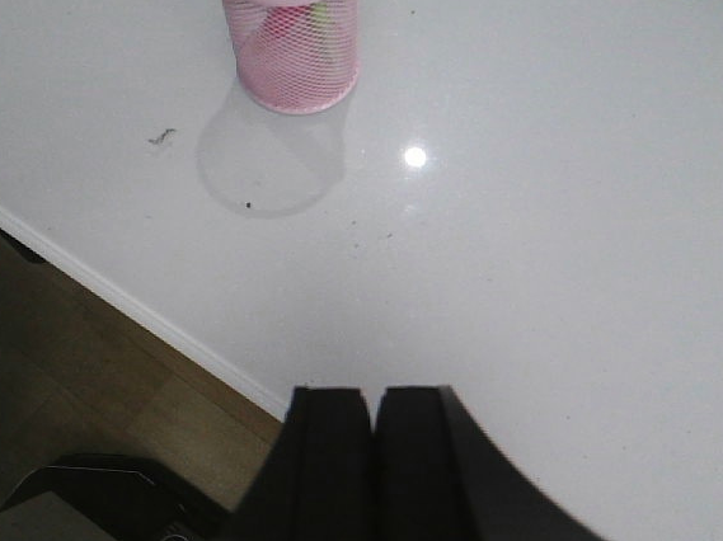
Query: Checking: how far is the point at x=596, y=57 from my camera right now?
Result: I'd say 0.430 meters.
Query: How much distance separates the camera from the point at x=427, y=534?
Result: Looks like 0.081 meters.
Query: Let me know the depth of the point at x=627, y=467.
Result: 0.329 meters from the camera.
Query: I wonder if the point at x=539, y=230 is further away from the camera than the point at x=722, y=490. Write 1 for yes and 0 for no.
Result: 1
